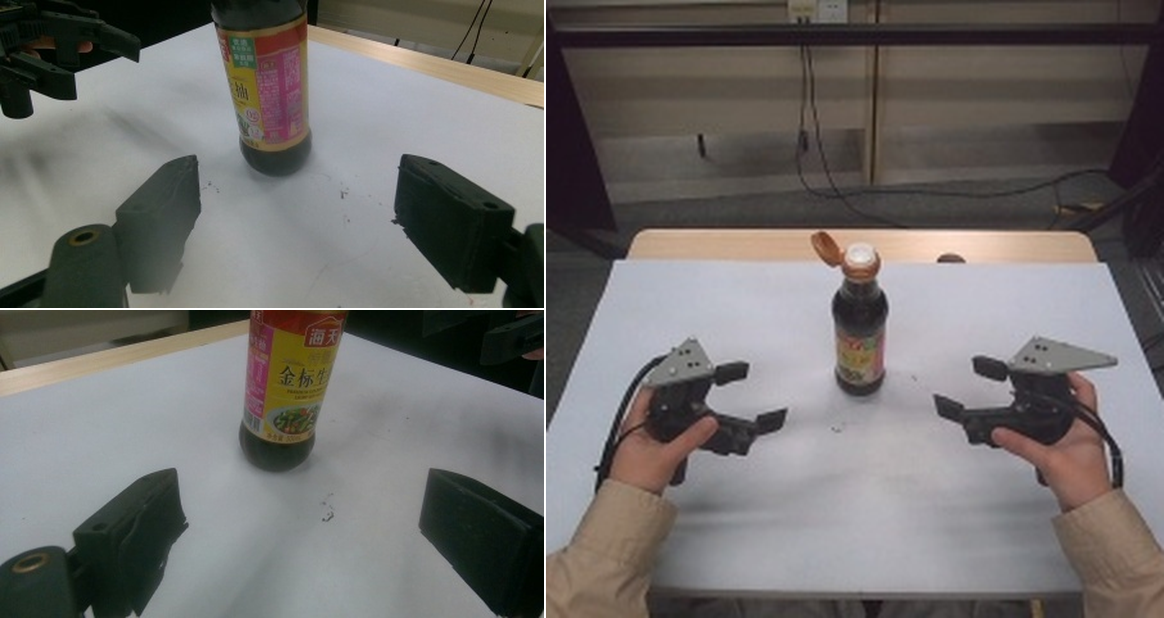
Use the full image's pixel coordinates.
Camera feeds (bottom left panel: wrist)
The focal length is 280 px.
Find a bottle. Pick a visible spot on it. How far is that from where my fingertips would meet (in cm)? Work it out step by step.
Where the fingertips would meet: pixel (296, 482), depth: about 11.4 cm
Bottle: pixel (286, 387), depth: about 18.2 cm
Ahead = object depth - fingertip depth = 18.2 - 11.4 = 6.8 cm
Right of the fingertips: about 0.0 cm
Down from the fingertips: about -5.7 cm
Straight-line distance = sqrt(ahead^2 + right^2 + down^2) = sqrt(6.8^2 + 0.0^2 + (-5.7)^2) = 8.9 cm
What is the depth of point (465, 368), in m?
0.544
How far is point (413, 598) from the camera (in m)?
0.172
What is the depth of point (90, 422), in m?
0.251
